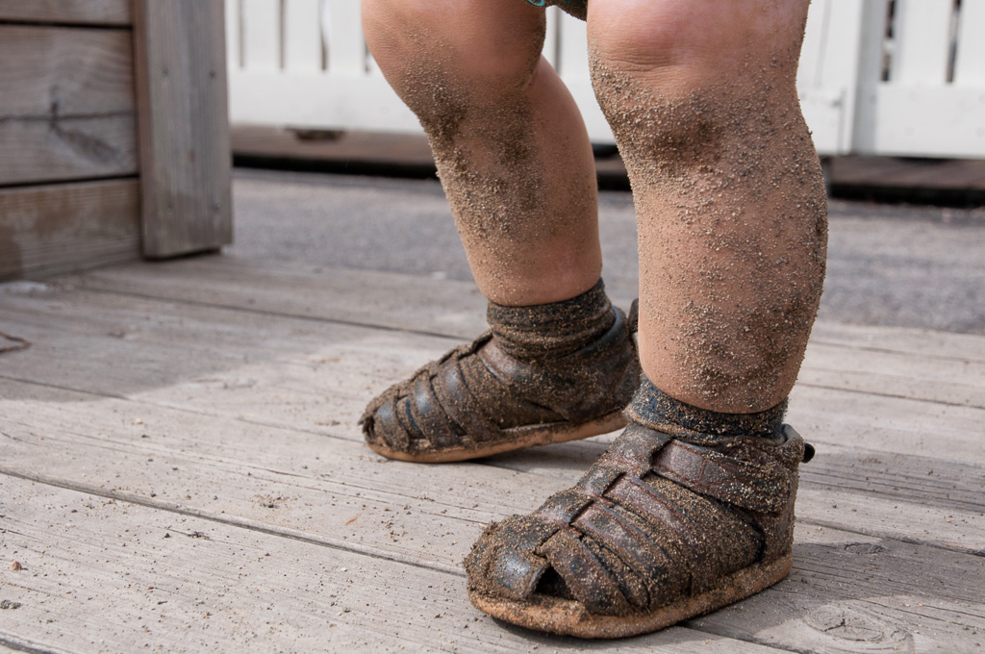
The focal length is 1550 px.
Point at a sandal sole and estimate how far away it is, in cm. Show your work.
Location: (628, 624)
Endpoints: (481, 610), (788, 571)
Apparent span = sqrt((788 - 481)^2 + (610 - 571)^2) = 309 px
True span ≈ 11.2 cm
Depth = focal length * true span / apparent span = 1550 * 11.2 / 309 = 56.2 cm
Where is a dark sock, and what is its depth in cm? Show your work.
Location: (698, 418)
Endpoints: (627, 407), (781, 428)
Apparent span = sqrt((781 - 627)^2 + (428 - 407)^2) = 155 px
True span ≈ 5.9 cm
Depth = focal length * true span / apparent span = 1550 * 5.9 / 155 = 59.0 cm
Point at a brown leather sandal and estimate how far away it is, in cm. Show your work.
Location: (651, 528)
Endpoints: (477, 605), (811, 454)
Apparent span = sqrt((811 - 477)^2 + (605 - 454)^2) = 367 px
True span ≈ 13.7 cm
Depth = focal length * true span / apparent span = 1550 * 13.7 / 367 = 57.9 cm
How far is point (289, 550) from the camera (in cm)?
62.1
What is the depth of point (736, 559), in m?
0.58
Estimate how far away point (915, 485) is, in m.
0.70
